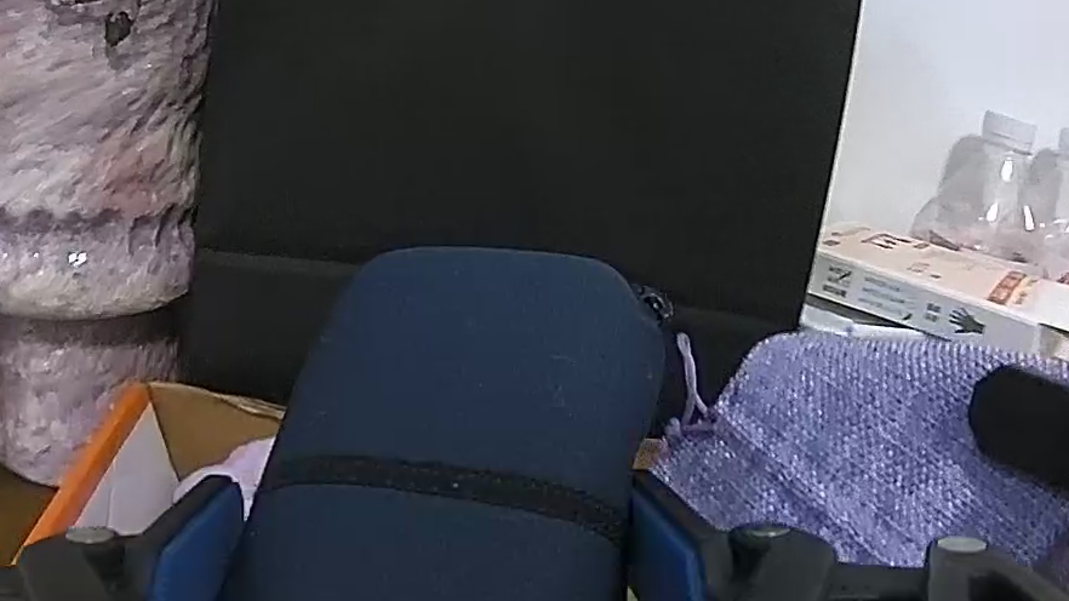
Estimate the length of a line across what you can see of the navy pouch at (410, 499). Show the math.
Actual size ≈ 5.8 cm
Edges: (263, 479), (623, 529)
Size in the image = √((623 - 263)² + (529 - 479)²) = 363 px
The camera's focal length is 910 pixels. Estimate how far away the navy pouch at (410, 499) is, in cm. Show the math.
Depth = focal length × actual size / size in the image = 910 × 5.8 / 363 = 14.5 cm
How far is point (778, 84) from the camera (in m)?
0.330
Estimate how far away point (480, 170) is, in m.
0.350
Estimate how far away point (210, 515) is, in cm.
12.7
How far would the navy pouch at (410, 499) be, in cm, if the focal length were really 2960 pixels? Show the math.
Depth = focal length × actual size / size in the image = 2960 × 5.8 / 363 = 47.3 cm
